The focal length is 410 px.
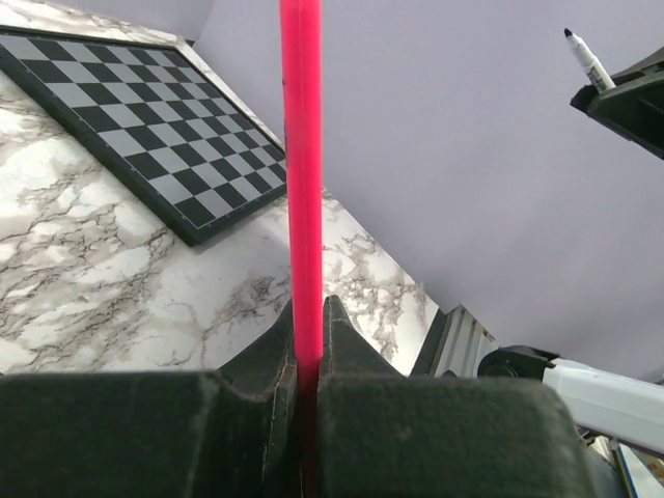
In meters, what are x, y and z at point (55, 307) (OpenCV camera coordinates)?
(-0.204, 0.039, 0.293)

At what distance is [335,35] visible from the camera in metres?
0.707

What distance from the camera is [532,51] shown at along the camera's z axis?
603mm

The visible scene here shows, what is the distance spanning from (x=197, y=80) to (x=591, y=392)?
0.669m

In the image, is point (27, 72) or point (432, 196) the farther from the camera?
point (432, 196)

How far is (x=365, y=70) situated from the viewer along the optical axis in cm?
70.4

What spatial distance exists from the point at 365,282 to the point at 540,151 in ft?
1.137

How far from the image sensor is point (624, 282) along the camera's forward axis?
649 millimetres

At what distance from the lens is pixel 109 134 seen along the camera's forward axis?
16.56 inches

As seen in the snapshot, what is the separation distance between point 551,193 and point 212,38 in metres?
0.698

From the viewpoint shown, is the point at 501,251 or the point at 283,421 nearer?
the point at 283,421

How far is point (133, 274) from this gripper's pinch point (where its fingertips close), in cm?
26.7

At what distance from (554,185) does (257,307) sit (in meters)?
0.512

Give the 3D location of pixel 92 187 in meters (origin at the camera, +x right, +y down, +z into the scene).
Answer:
(-0.233, -0.064, 0.388)

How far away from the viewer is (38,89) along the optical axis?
0.398 metres

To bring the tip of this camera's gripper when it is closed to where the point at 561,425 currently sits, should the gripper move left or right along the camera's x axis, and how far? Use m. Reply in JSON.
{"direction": "right", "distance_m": 0.025}

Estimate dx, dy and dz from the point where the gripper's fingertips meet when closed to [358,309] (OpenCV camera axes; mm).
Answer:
(38, 57, 401)

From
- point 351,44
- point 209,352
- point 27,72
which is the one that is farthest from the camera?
point 351,44

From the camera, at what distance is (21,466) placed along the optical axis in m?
0.030

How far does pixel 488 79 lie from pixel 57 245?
62.2cm

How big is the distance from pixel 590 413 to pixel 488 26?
1.809ft

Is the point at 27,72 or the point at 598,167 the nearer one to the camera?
the point at 27,72

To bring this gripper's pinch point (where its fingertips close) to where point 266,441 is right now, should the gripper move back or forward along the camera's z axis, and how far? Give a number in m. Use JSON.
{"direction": "back", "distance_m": 0.097}

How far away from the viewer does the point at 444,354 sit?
0.625 metres

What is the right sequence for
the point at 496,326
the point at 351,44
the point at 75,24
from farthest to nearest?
the point at 496,326
the point at 351,44
the point at 75,24

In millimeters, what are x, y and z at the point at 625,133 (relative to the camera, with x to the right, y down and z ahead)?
(218, -91, 302)

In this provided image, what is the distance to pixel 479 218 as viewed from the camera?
0.705 metres
